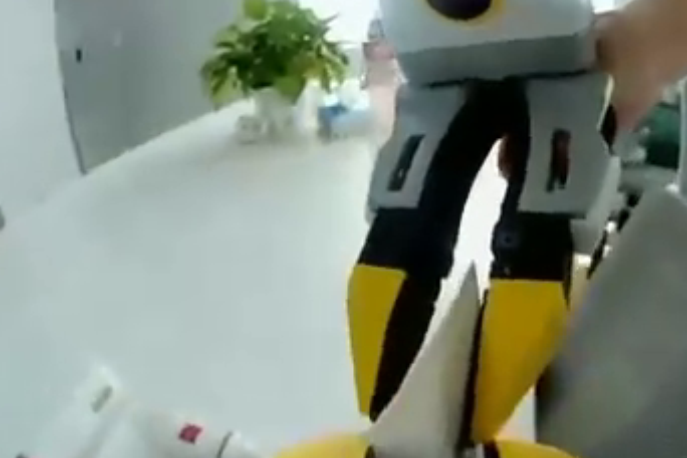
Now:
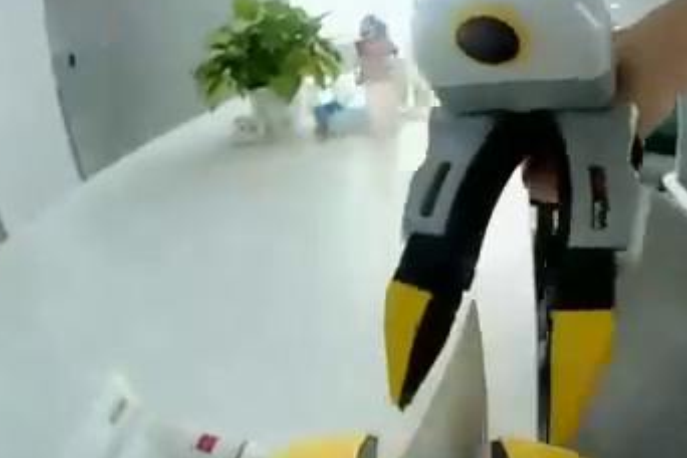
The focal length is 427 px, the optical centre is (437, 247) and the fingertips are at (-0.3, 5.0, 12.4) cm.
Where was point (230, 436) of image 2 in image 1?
[214, 428]
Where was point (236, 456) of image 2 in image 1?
[219, 448]
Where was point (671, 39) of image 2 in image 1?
[660, 18]
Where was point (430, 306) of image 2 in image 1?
[405, 287]
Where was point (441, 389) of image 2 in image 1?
[423, 382]
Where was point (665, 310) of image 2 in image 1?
[667, 305]
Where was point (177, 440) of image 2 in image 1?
[161, 429]
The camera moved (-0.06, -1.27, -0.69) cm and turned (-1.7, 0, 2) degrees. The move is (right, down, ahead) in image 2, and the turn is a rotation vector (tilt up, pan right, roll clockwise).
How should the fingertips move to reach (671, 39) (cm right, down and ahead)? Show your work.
In image 1: (660, 18)
Lens distortion: too large to triangulate
Depth by eye ~ 17.9 cm
Right of the camera ~ 12.3 cm
Down from the camera ~ -10.9 cm
From the fingertips = (right, down, depth) - fingertips = (12.3, -10.9, 17.9) - (-0.3, 5.0, 12.4) = (12.6, -15.9, 5.5) cm
Between the fingers? no
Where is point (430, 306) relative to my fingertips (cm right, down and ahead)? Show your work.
In image 1: (405, 287)
Lens distortion: small
With the camera's turn undone = (405, 287) rotated by (1.7, 0, -2) degrees = (406, 275)
Disparity in y = 275 - 306 = -31 px
Pixels from centre = 275 - 247 = 28 px
Depth = (focal length * move down - pixels from centre * move ahead) / disparity = (427 * (-1.27) - 28 * (-0.69)) / (-31) = (-542.29 - (-19.32)) / (-31) = -522.97 / (-31) = 16.9 cm
Right of the camera = (x - centre x) * depth / focal length = (430 - 437) * 16.9 / 427 = -0.3 cm
Down from the camera = (y - centre y) * depth / focal length = (306 - 247) * 16.9 / 427 = 2.3 cm
From the fingertips = (right, down, depth) - fingertips = (-0.3, 2.3, 16.9) - (-0.3, 5.0, 12.4) = (0.0, -2.7, 4.5) cm
Between the fingers? no
